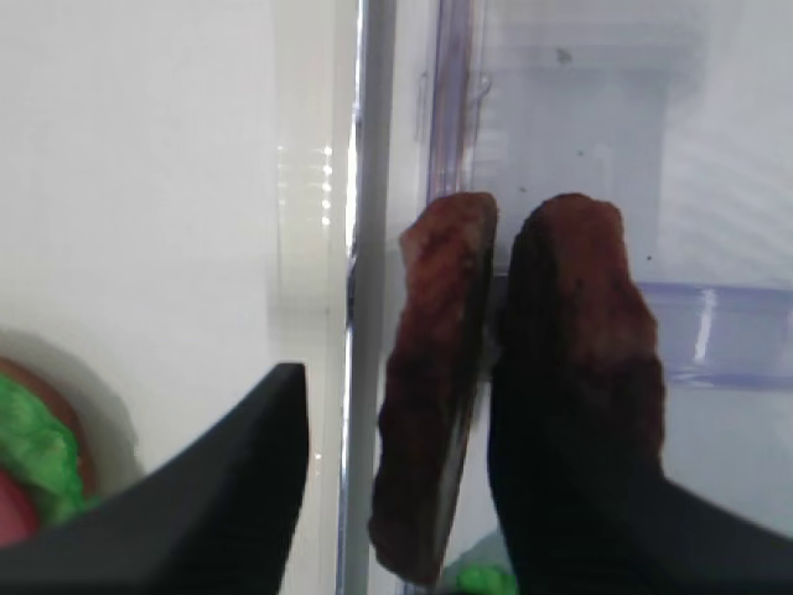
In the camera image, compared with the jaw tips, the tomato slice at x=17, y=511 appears lower.
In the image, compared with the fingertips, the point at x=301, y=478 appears lower.
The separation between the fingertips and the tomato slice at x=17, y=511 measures 13.4 cm.
